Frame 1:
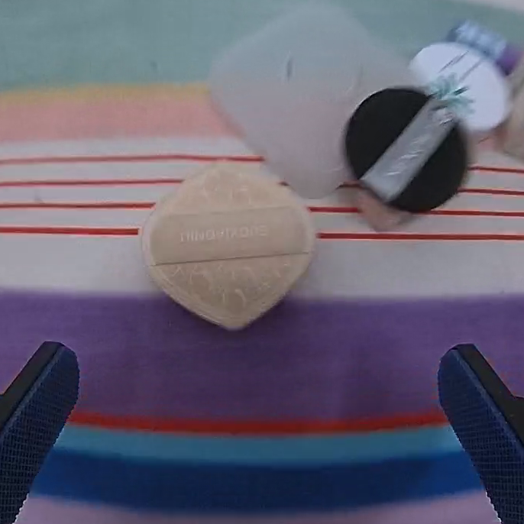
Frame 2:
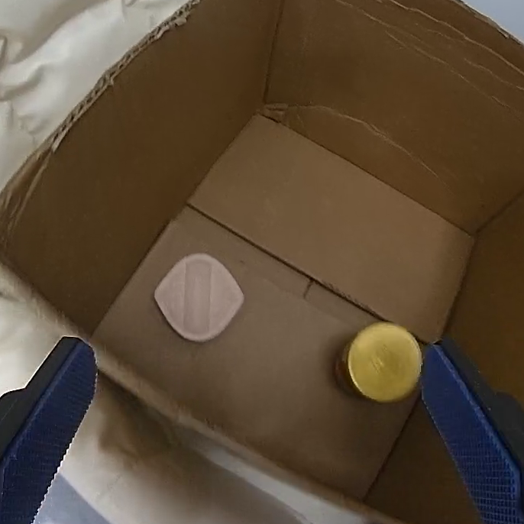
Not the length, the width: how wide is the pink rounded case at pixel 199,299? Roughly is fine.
6 cm
